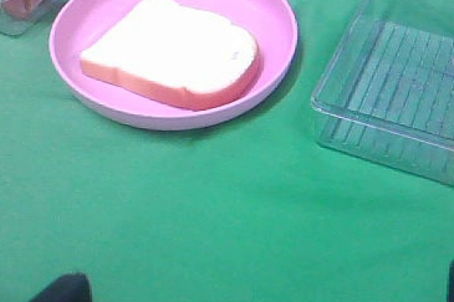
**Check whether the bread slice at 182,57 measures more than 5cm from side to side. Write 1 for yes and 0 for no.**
1

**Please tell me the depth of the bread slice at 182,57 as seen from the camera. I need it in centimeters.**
50.1

